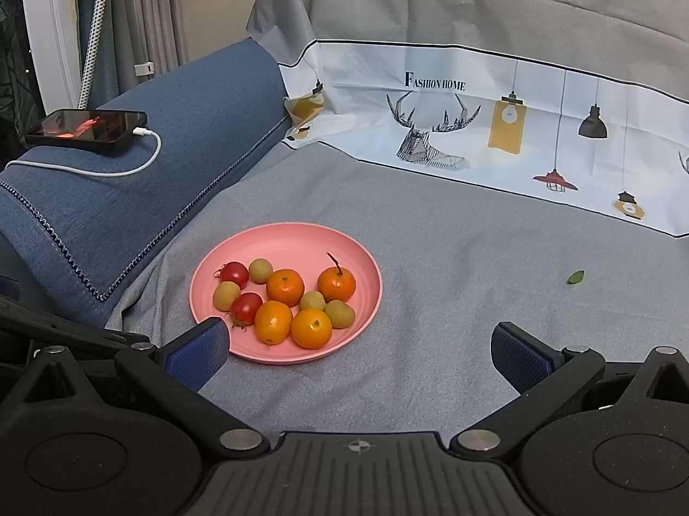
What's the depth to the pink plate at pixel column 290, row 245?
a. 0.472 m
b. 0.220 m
a
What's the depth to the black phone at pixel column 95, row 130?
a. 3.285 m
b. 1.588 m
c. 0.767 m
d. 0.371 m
d
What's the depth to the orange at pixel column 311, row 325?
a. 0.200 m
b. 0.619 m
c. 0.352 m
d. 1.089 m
c
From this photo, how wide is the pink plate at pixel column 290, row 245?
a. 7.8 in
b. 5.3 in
a
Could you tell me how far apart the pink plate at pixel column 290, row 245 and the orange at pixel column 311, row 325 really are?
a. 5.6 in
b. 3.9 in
a
